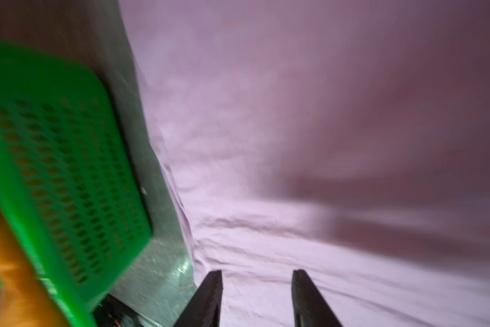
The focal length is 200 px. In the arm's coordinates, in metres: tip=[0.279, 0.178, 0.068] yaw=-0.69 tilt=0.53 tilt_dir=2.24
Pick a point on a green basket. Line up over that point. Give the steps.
Green basket: pixel (54, 165)
Spot straight below the gripper: (295, 221)
Gap right in the image: about -0.174 m
Gap up in the image: about 0.030 m
Image right, in the arm's axes = (cos(yaw), sin(yaw)) = (cos(-0.69), sin(-0.69)) = (0.771, -0.637)
Image up, in the arm's axes = (-sin(yaw), cos(yaw)) = (0.637, 0.771)
Move = gap right * image right + gap up * image up = -0.174 * (0.771, -0.637) + 0.030 * (0.637, 0.771) = (-0.115, 0.134) m
Goal = tip + move = (0.279, 0.178) + (-0.115, 0.134) = (0.164, 0.312) m
Distance to move = sqrt((-0.115)^2 + 0.134^2) = 0.177 m
Lined up before moving (within 0.02 m)? 0.177 >= 0.02, so no
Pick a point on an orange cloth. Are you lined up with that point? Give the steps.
Orange cloth: pixel (31, 324)
Spot straight below the gripper: (295, 221)
Gap right in the image: about -0.141 m
Gap up in the image: about -0.058 m
Image right, in the arm's axes = (cos(yaw), sin(yaw)) = (cos(-0.69), sin(-0.69)) = (0.771, -0.637)
Image up, in the arm's axes = (-sin(yaw), cos(yaw)) = (0.637, 0.771)
Move = gap right * image right + gap up * image up = -0.141 * (0.771, -0.637) + (-0.058) * (0.637, 0.771) = (-0.146, 0.045) m
Goal = tip + move = (0.279, 0.178) + (-0.146, 0.045) = (0.133, 0.223) m
Distance to move = sqrt((-0.146)^2 + 0.045^2) = 0.153 m
Lined up (within 0.02 m)? 0.153 >= 0.02, so no
